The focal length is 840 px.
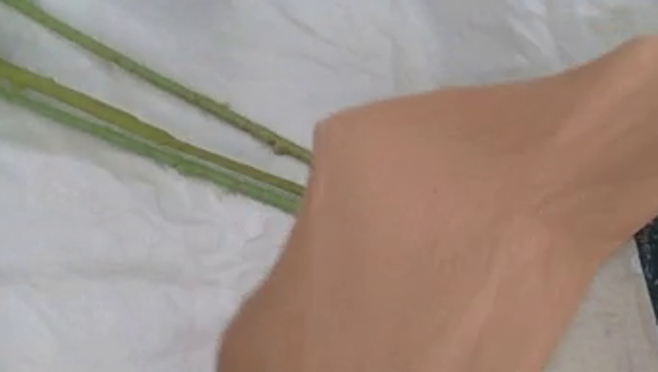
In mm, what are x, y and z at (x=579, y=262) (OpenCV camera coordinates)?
(101, 31, 338)

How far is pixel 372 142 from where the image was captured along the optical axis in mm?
338

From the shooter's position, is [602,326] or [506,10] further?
[506,10]

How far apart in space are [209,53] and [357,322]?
4.86 inches

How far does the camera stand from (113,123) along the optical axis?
319mm

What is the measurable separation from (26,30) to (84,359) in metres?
0.13

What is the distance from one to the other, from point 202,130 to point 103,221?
0.05 metres

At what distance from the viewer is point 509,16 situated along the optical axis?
35.9 centimetres

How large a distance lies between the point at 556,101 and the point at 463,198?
5.5 cm

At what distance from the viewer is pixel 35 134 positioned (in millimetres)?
332

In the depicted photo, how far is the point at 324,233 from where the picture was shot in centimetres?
33.0

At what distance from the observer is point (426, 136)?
0.34 m

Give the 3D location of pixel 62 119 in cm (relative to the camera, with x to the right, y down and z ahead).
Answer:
(-10.5, -2.6, 33.0)

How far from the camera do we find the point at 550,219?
0.34 m

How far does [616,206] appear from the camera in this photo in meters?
0.34

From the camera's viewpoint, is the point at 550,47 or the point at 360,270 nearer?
the point at 360,270

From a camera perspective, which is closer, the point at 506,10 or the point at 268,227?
the point at 268,227

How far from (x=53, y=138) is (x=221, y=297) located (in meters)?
0.09

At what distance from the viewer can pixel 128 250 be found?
327 millimetres

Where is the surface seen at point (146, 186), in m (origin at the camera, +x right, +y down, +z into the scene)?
(-0.073, 0.001, 0.332)

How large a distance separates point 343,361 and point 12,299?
132mm
